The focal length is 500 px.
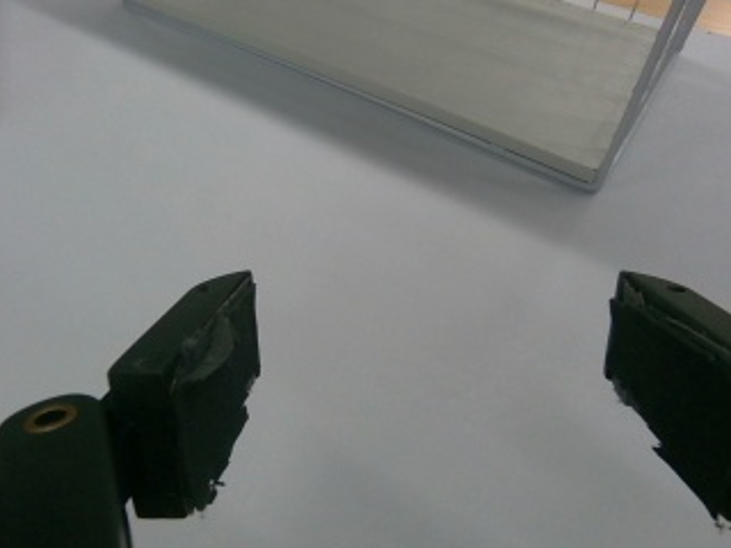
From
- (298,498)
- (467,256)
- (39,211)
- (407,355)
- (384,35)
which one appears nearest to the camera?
(298,498)

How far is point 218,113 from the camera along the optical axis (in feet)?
1.048

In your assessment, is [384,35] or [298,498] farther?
[384,35]

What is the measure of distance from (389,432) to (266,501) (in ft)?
0.174

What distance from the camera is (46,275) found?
9.98 inches

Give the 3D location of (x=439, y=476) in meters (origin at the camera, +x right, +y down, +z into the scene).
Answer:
(0.029, 0.078, 0.189)

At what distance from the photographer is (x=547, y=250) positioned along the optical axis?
24.5 centimetres

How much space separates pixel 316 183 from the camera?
10.99 inches

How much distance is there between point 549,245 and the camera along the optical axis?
24.6cm

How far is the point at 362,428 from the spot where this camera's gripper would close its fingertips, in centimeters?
10.7

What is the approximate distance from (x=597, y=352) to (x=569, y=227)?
71mm

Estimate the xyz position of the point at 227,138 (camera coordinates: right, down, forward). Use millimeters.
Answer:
(-83, -83, 306)

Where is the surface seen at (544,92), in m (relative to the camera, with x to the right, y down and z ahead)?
(0.108, -0.110, 0.293)

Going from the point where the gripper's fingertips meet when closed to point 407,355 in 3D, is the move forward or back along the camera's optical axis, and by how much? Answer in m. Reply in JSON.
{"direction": "forward", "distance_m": 0.106}

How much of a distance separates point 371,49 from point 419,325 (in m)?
0.201

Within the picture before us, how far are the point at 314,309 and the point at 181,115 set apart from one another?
173 millimetres

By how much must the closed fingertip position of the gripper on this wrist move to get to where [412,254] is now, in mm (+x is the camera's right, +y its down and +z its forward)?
(9, -16, 136)

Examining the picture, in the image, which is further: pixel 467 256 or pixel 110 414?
pixel 467 256

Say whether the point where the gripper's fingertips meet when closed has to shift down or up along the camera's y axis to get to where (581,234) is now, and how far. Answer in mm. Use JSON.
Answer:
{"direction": "up", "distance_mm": 27}

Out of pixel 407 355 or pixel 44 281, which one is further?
pixel 44 281

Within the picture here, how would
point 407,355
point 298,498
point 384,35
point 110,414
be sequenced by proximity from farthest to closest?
point 384,35 → point 407,355 → point 298,498 → point 110,414

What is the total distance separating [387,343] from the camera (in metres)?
0.221

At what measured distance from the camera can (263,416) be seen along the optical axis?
0.207 m

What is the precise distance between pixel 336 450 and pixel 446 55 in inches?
9.91

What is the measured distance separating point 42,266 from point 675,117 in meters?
0.367

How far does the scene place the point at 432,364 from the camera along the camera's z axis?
0.704 feet

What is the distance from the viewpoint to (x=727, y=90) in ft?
1.009
